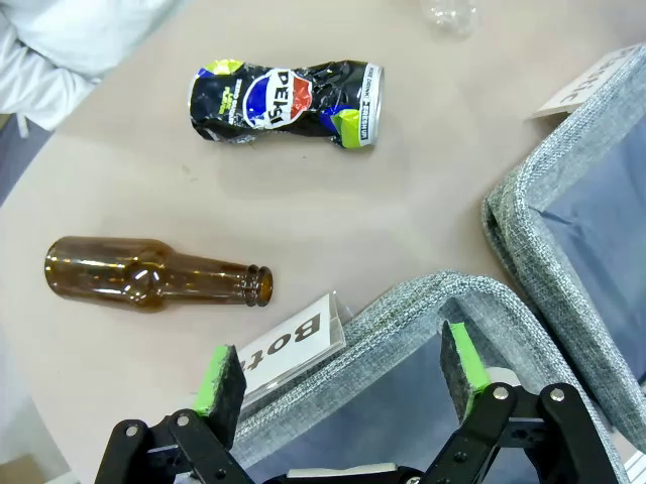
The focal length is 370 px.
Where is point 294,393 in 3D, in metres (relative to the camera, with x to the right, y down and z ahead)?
(-0.014, 0.071, 0.169)

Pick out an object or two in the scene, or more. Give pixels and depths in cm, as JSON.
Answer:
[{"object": "dented black pepsi can", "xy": [289, 101], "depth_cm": 22.3}, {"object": "bottle bin", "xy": [404, 304], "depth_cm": 18.2}, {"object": "table", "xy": [425, 193], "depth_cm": 24.7}]

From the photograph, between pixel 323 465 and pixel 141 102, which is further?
pixel 141 102

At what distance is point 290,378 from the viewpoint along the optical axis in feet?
0.576

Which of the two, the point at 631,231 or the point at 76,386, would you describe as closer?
the point at 631,231

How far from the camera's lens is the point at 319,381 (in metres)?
0.168

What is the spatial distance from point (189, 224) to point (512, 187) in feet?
0.745

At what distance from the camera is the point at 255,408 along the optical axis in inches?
7.12

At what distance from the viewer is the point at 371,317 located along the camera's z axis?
0.649 ft

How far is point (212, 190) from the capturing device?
0.895ft

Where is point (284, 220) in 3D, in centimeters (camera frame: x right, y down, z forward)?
(-2.8, -2.0, 26.1)

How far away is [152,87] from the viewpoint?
0.295m

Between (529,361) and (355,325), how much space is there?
3.91 inches

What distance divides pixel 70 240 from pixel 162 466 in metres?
0.226

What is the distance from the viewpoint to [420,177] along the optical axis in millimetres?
249

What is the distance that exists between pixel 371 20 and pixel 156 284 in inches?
10.60

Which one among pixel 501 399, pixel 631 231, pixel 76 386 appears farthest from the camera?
pixel 76 386

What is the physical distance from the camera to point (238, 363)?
0.461 feet
